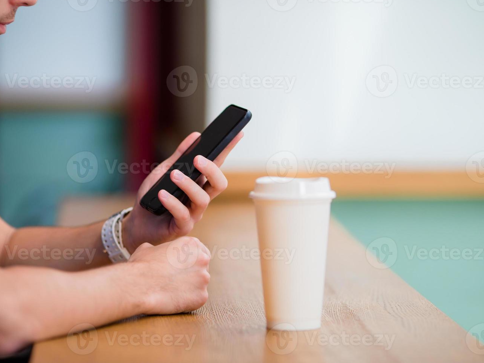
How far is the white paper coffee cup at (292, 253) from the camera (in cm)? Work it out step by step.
Opposite edges: (292, 178), (289, 330)
Actual span ≈ 16.2 cm
Apparent span = sqrt((292 - 289)^2 + (330 - 178)^2) = 152 px
Focal length ≈ 1690 px
Depth = focal length * actual span / apparent span = 1690 * 16.2 / 152 = 180.1 cm
